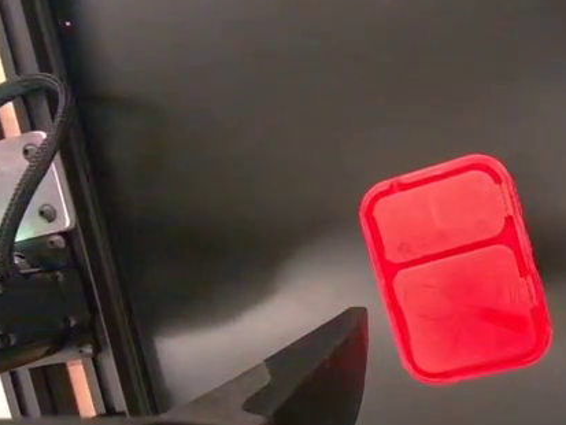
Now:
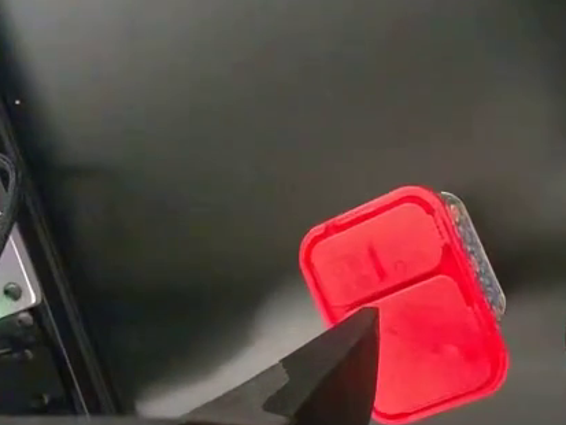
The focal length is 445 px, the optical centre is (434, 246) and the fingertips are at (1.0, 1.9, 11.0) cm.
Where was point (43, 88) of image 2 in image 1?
[95, 13]
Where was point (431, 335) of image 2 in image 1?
[480, 301]
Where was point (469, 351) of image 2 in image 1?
[516, 320]
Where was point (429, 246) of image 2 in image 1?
[492, 215]
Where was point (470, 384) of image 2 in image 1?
[513, 352]
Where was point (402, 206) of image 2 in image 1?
[470, 172]
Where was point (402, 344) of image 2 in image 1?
[450, 307]
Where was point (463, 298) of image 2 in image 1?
[518, 269]
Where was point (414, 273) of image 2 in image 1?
[473, 240]
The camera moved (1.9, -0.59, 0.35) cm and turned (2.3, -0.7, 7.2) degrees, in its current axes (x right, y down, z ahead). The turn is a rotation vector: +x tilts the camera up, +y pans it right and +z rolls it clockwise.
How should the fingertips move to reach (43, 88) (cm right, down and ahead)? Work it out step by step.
Match in image 1: (95, 13)
Lens distortion: small
Without the rotation = (95, 13) rotated by (-2.3, 0.7, -7.2) degrees = (85, 80)
Disparity in x = 85 - 43 = 42 px
Pixels from centre = 85 - 434 = -349 px
Depth = (focal length * move right - pixels from centre * move ahead) / disparity = (445 * 1.9 - (-349) * 0.35) / 42 = (845.5 - (-122.15)) / 42 = 967.65 / 42 = 23.0 cm
Right of the camera ~ -20.5 cm
Down from the camera ~ -8.3 cm
From the fingertips = (right, down, depth) - fingertips = (-20.5, -8.3, 23.0) - (1.0, 1.9, 11.0) = (-21.5, -10.2, 12.0) cm
Between the fingers? no
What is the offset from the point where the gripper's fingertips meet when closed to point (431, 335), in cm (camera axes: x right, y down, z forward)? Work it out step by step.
Match in image 1: (480, 301)
Lens distortion: small
Without the rotation = (480, 301) rotated by (-2.3, 0.7, -7.2) degrees = (493, 313)
Disparity in x = 493 - 431 = 62 px
Pixels from centre = 493 - 434 = 59 px
Depth = (focal length * move right - pixels from centre * move ahead) / disparity = (445 * 1.9 - 59 * 0.35) / 62 = (845.5 - 20.65) / 62 = 824.85 / 62 = 13.3 cm
Right of the camera = (x - centre x) * depth / focal length = (431 - 434) * 13.3 / 445 = -0.1 cm
Down from the camera = (y - centre y) * depth / focal length = (335 - 246) * 13.3 / 445 = 2.7 cm
From the fingertips = (right, down, depth) - fingertips = (-0.1, 2.7, 13.3) - (1.0, 1.9, 11.0) = (-1.1, 0.8, 2.3) cm
Between the fingers? no
